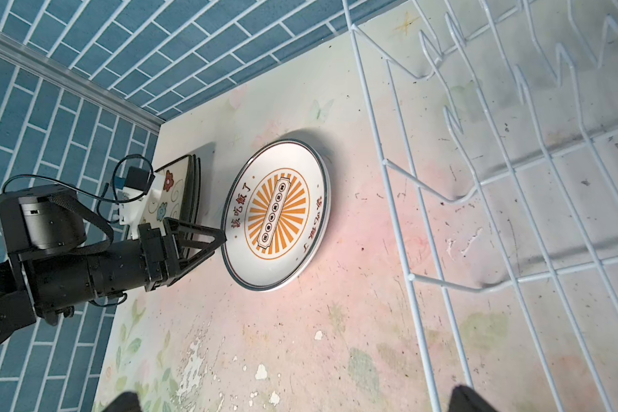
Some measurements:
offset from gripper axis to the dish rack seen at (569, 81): Right: 0.244 m, up: 0.054 m
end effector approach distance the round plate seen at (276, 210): 0.371 m
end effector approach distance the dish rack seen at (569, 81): 0.246 m
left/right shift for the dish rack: Right: 0.244 m
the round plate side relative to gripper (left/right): Left
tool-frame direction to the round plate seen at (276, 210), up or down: Down
